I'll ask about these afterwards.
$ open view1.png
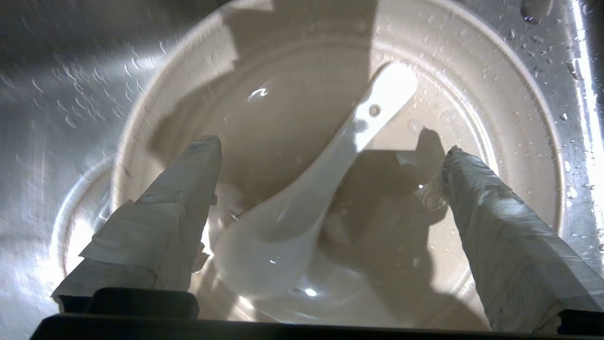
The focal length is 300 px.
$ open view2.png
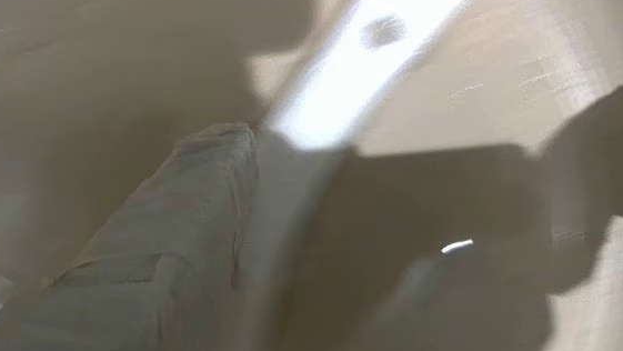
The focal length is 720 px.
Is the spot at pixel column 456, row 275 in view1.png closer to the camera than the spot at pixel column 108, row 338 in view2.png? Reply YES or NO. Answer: NO.
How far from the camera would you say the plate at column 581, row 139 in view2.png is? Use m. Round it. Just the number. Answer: 0.17
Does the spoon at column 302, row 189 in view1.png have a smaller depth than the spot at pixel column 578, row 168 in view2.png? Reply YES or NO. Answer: YES.
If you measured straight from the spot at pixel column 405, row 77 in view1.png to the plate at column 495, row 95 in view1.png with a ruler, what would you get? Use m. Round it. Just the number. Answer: 0.05
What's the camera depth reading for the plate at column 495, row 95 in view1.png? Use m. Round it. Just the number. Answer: 0.15
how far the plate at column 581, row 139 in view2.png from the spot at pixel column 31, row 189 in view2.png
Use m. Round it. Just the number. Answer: 0.12
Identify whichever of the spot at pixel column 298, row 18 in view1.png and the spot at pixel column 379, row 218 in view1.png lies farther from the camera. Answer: spot at pixel column 379, row 218 in view1.png
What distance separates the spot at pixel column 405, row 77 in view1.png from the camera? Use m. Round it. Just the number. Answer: 0.15
